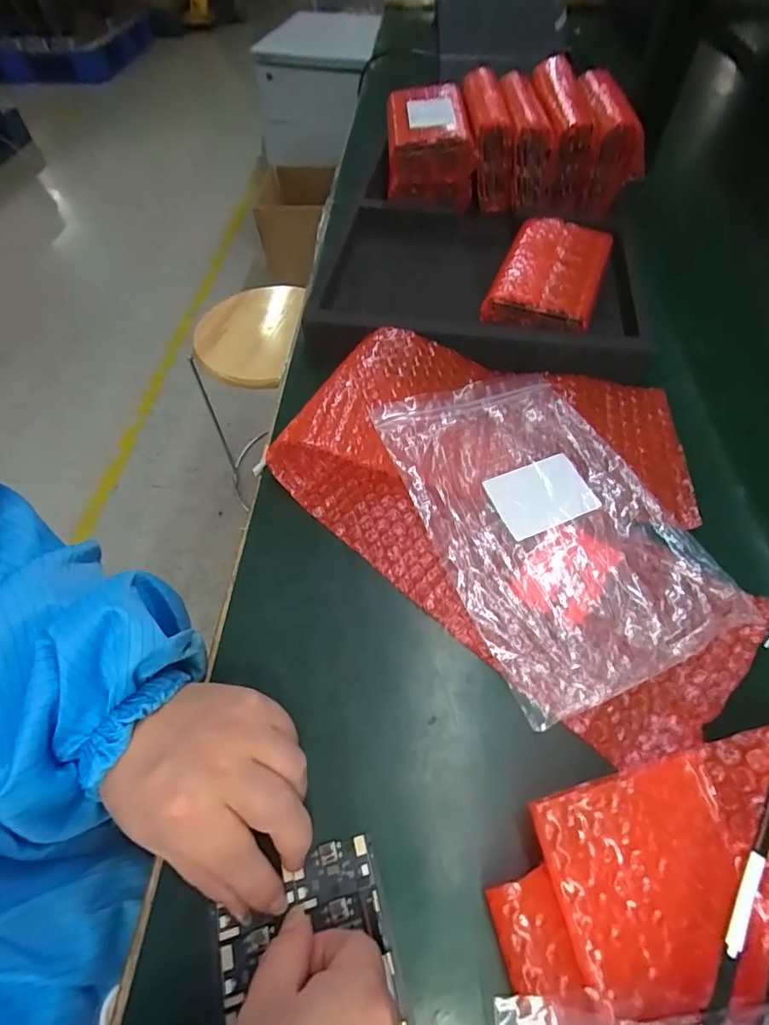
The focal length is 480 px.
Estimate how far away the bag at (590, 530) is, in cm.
32.7
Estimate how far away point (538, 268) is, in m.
0.43
